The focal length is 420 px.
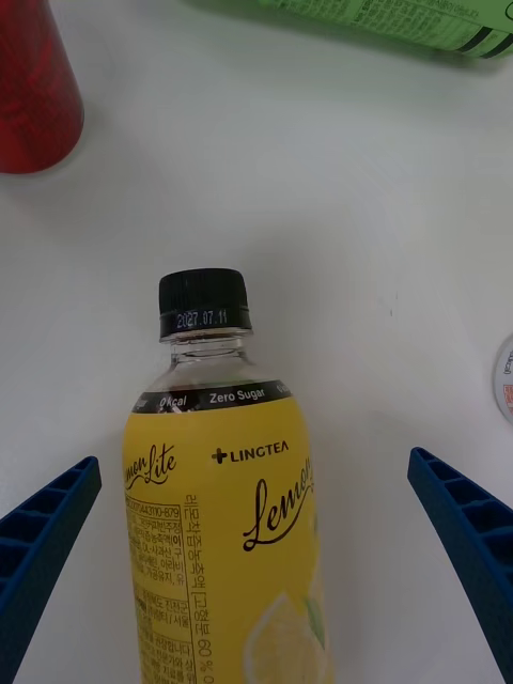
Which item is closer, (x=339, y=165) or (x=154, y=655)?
(x=154, y=655)

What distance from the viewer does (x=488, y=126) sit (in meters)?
0.21

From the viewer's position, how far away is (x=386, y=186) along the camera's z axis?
19.9 cm

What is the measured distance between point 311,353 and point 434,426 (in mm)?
69

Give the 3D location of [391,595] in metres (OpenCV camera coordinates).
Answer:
(0.062, 0.114, 0.188)

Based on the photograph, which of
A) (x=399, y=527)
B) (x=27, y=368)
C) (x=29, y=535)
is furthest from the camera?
(x=399, y=527)

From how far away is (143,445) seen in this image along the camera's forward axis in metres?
0.12

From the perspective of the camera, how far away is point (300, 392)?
18.6 centimetres

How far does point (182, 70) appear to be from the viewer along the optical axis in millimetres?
185

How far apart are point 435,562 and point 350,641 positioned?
5.2 cm

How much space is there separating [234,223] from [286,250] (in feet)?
0.09

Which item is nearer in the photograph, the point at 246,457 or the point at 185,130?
the point at 246,457

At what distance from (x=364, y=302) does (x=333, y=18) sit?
0.405 feet

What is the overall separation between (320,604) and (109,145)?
0.627 ft

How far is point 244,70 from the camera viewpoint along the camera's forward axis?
0.19 meters

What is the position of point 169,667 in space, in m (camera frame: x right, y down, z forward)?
(-0.024, 0.091, 0.116)

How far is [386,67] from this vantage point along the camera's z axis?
203mm

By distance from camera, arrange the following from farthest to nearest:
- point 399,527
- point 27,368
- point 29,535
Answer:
point 399,527
point 27,368
point 29,535

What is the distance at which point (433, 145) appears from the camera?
205 mm

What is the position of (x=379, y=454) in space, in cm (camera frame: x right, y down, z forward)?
(5.7, 5.1, 19.1)

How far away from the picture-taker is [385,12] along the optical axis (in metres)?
0.17

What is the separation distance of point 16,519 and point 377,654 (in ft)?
0.55

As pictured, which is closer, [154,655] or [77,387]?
[154,655]
